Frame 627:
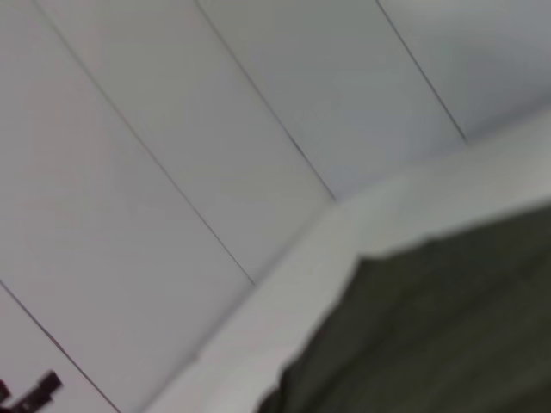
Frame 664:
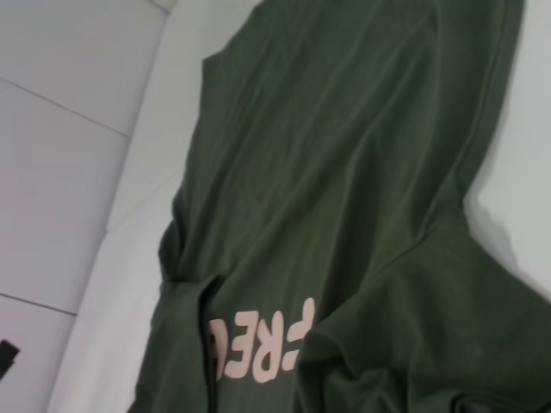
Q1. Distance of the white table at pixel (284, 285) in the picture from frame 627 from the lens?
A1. 1.056 m

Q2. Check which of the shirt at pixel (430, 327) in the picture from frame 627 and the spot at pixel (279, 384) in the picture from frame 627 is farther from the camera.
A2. The spot at pixel (279, 384) in the picture from frame 627

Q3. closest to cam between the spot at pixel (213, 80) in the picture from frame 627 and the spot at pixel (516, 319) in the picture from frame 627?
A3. The spot at pixel (516, 319) in the picture from frame 627

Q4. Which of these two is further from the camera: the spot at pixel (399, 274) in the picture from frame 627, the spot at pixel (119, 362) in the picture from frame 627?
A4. The spot at pixel (119, 362) in the picture from frame 627

